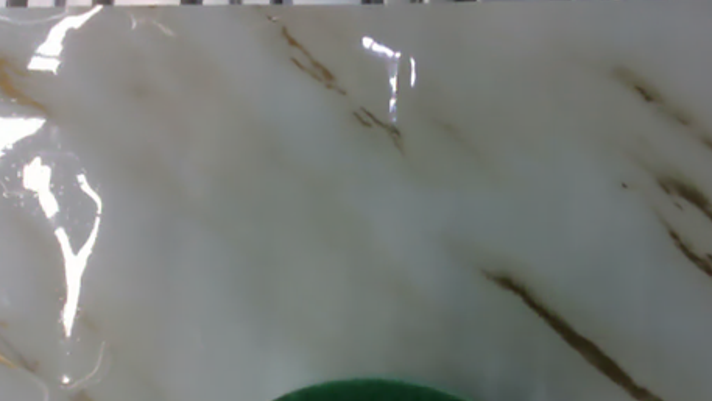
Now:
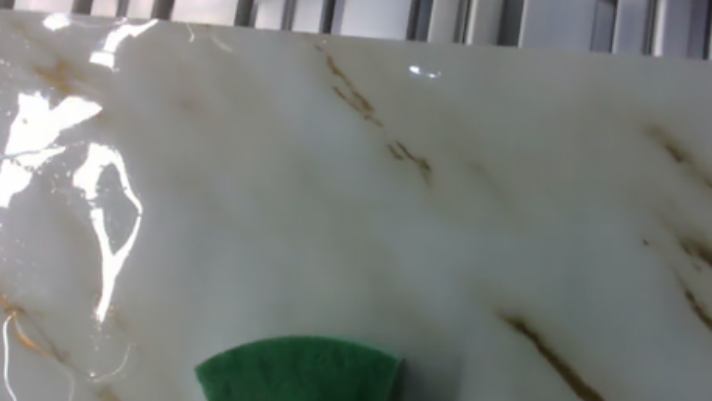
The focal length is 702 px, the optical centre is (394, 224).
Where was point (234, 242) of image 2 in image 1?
[203, 228]
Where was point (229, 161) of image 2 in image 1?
[190, 145]
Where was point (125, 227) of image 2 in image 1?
[84, 223]
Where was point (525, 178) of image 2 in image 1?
[498, 133]
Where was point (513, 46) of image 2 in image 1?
[472, 0]
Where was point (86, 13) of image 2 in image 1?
[22, 5]
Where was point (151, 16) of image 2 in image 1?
[93, 2]
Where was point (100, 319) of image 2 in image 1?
[68, 322]
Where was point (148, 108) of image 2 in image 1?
[98, 98]
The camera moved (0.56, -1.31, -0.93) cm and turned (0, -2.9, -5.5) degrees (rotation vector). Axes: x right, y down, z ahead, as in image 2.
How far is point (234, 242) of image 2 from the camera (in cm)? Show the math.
Match in image 1: (203, 228)
Lens distortion: small
Corrected for the turn = (203, 228) rotated by (0, 2.9, 5.5) degrees = (241, 212)
Shift in y = 212 − 242 = -30 px
Pixels from centre = 212 − 224 = -12 px
Depth = (focal length × move down − pixels from centre × move ahead) / shift = (702 × (-1.31) − (-12) × (-0.93)) / (-30) = (-919.62 − 11.16) / (-30) = -930.78 / (-30) = 31.0 cm
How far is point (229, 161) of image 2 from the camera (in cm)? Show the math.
Match in image 1: (190, 145)
Lens distortion: small
Corrected for the turn = (190, 145) rotated by (0, 2.9, 5.5) degrees = (236, 129)
Shift in y = 129 − 161 = -32 px
Pixels from centre = 129 − 224 = -95 px
Depth = (focal length × move down − pixels from centre × move ahead) / shift = (702 × (-1.31) − (-95) × (-0.93)) / (-32) = (-919.62 − 88.35) / (-32) = -1007.97 / (-32) = 31.5 cm
